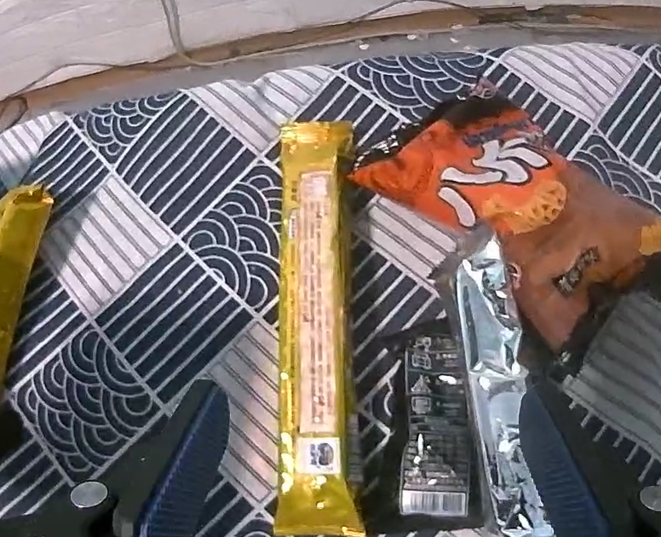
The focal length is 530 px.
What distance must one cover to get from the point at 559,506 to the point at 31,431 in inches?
11.19

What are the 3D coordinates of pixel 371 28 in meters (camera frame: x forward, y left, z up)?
(0.843, -0.066, 0.414)

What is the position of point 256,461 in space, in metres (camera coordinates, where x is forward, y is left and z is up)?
(0.256, 0.039, -0.098)

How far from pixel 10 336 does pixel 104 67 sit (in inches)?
32.01

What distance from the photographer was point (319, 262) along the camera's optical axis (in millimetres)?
259

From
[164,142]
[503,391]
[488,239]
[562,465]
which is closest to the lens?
[562,465]

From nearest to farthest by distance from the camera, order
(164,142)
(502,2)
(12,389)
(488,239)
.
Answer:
(488,239) < (12,389) < (164,142) < (502,2)

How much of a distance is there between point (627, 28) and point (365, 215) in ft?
2.626

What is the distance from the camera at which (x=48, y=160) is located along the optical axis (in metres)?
0.340

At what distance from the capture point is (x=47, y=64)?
890 millimetres

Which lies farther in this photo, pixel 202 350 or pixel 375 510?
pixel 202 350

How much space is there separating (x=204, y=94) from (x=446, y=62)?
15.7 cm

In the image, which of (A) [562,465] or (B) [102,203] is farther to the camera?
(B) [102,203]

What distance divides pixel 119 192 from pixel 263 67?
62.6cm

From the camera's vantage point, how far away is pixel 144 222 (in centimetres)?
31.8

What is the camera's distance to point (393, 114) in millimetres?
312

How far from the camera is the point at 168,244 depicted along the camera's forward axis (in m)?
0.312

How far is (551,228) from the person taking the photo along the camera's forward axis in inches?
8.24

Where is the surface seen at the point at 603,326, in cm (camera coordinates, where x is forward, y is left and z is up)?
(25.3, -14.5, -3.1)

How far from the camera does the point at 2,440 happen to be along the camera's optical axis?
186 mm

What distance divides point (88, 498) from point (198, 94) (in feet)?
0.960

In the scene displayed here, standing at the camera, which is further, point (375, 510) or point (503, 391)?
point (375, 510)

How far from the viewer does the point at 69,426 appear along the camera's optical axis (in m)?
0.267
